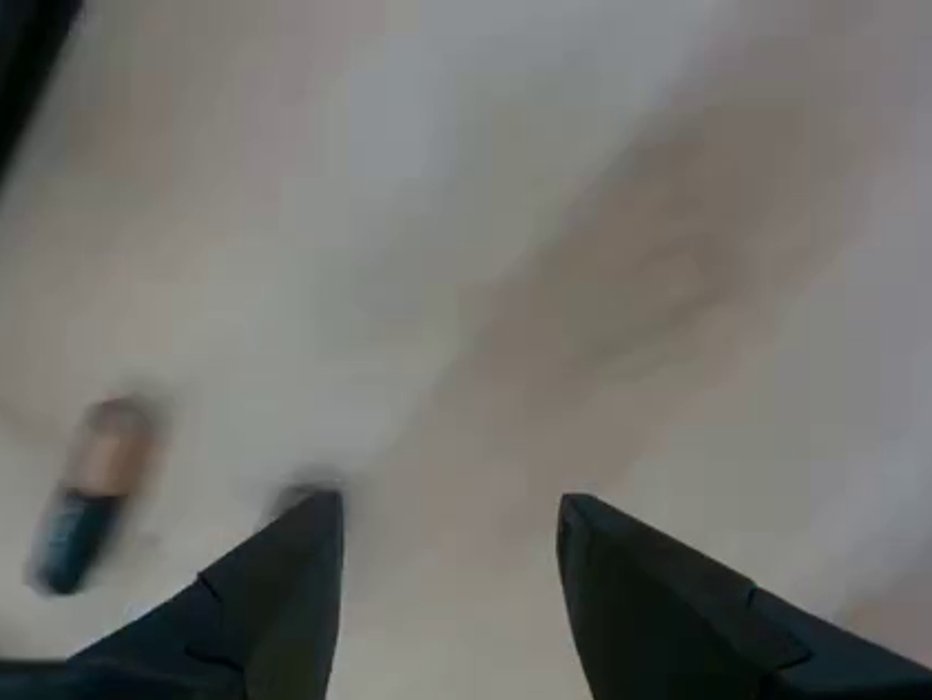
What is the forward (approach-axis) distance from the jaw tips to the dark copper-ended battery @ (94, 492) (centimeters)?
Roughly 6.1 centimeters ahead of the tips.
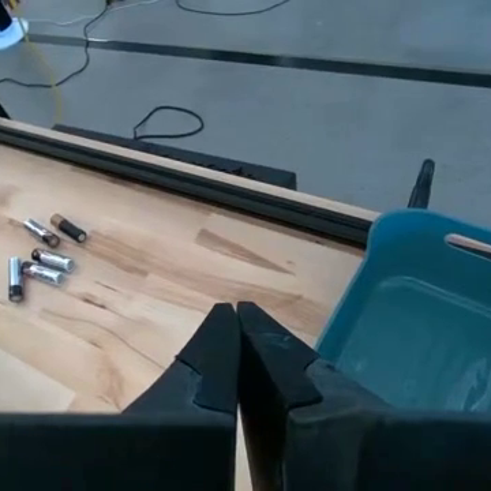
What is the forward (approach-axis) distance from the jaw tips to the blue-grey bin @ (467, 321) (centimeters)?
Roughly 21.2 centimeters ahead of the tips.
